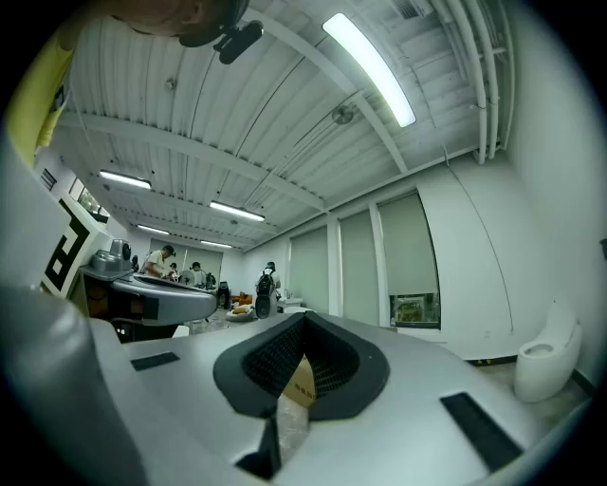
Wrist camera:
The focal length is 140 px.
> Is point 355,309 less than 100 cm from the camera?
no
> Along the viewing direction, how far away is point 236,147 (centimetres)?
166.9 cm
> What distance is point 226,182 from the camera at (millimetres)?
2328 mm
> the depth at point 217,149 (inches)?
64.1 in
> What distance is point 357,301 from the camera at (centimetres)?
234.5 cm
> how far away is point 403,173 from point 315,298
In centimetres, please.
287.3 cm
